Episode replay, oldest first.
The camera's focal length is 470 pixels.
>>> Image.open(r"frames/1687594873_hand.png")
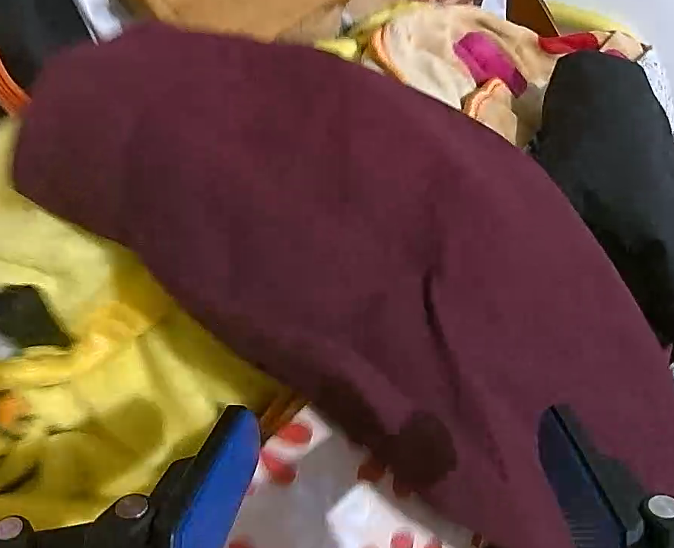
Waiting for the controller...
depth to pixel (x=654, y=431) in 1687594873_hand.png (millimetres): 157
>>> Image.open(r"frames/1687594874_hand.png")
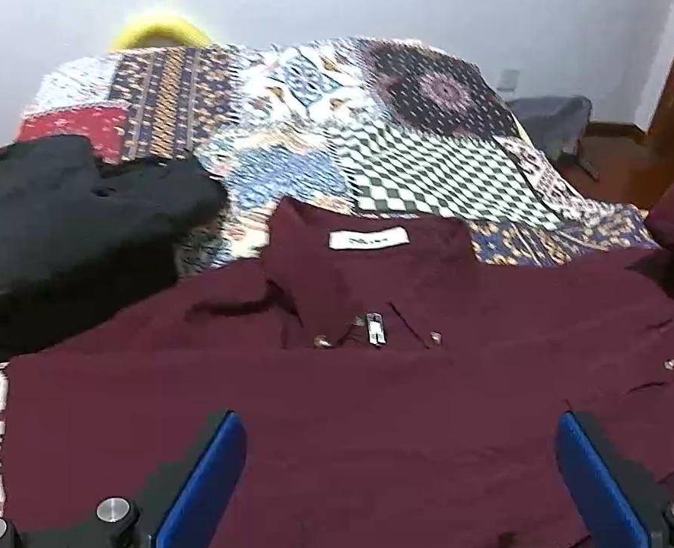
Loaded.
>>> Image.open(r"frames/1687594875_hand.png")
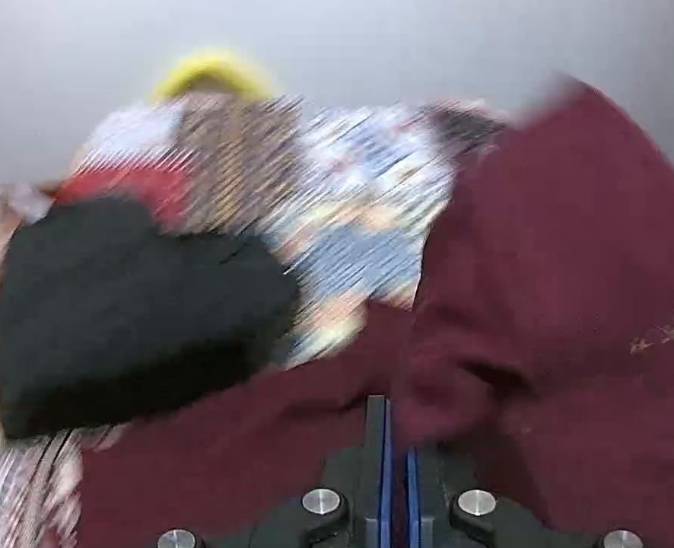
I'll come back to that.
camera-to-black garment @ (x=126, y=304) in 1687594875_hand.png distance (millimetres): 294
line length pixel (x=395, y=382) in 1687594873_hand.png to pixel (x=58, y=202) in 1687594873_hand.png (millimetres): 125
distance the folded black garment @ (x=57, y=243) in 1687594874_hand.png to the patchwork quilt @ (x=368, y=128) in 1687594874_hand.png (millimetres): 393
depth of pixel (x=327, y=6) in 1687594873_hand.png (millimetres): 325
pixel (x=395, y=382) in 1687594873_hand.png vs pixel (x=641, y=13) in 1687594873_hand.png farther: pixel (x=641, y=13) in 1687594873_hand.png
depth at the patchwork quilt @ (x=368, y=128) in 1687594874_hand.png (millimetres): 560
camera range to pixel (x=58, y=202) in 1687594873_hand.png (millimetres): 135
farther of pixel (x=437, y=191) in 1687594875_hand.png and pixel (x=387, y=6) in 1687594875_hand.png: pixel (x=387, y=6) in 1687594875_hand.png
